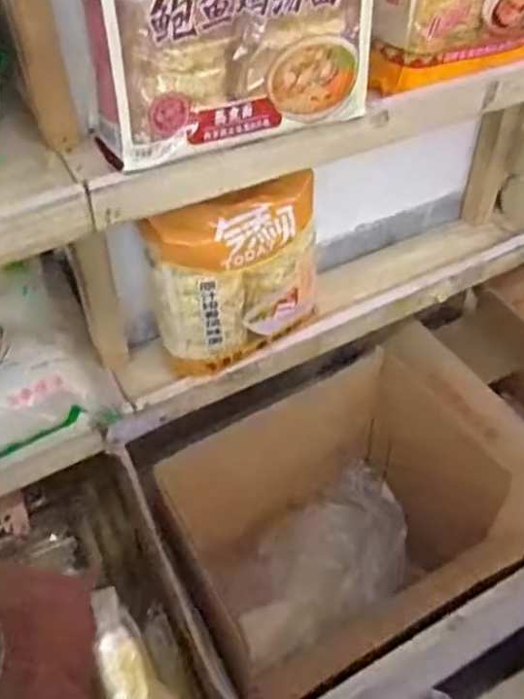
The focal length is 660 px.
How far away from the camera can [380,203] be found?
894 mm

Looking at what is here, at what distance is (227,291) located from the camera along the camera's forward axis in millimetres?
634

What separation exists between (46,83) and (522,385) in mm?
735

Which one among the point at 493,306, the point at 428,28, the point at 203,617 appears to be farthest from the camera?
the point at 493,306

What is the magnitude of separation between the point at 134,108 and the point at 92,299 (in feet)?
0.771

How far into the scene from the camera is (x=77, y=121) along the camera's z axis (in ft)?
1.699

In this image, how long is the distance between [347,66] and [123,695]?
0.454m

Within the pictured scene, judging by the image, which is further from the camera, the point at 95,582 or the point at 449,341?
the point at 449,341

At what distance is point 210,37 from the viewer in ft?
1.479

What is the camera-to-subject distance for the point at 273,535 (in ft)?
2.889

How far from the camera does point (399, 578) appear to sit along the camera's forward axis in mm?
829

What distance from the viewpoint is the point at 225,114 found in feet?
1.584

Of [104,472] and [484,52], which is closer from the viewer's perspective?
[484,52]

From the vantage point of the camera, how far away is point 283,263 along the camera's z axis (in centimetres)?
65.2

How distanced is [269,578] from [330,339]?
0.326 m

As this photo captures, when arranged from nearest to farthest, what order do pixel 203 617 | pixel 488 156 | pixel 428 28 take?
1. pixel 428 28
2. pixel 203 617
3. pixel 488 156

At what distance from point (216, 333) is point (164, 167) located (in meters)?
0.205

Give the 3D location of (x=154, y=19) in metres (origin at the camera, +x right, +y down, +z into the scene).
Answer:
(-0.072, -0.220, 0.416)

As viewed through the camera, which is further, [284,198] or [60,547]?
[60,547]

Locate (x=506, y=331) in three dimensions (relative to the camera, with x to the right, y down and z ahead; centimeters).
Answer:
(34.2, -2.9, 94.9)

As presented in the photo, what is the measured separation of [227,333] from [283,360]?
91mm

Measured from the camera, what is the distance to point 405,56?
573mm

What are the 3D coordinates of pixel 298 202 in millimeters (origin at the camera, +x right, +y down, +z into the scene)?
(35, -142, 625)
